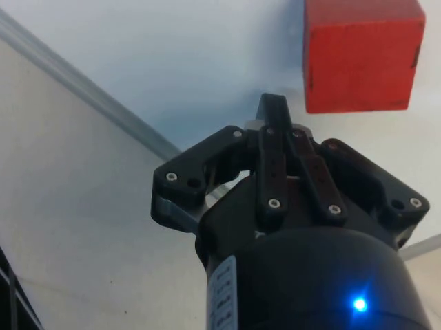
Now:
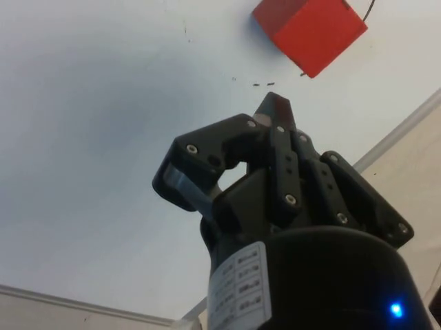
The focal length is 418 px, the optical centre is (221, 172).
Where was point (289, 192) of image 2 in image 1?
moved
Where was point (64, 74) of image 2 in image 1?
out of view
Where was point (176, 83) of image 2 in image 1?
out of view
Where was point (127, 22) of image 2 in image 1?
out of view
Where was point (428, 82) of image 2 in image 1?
out of view
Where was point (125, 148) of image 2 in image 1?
out of view
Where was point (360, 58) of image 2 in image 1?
out of view
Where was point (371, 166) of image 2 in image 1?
out of view
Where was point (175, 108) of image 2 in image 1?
out of view
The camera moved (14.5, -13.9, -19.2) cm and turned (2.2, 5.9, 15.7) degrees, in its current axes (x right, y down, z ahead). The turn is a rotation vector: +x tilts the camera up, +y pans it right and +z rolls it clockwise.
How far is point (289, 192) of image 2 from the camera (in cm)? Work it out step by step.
Match in image 1: it moved, so can't triangulate
Estimated depth ≈ 15.2 cm
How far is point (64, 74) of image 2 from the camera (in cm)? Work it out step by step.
Match in image 1: out of view, so can't triangulate
Estimated depth ≈ 32.6 cm
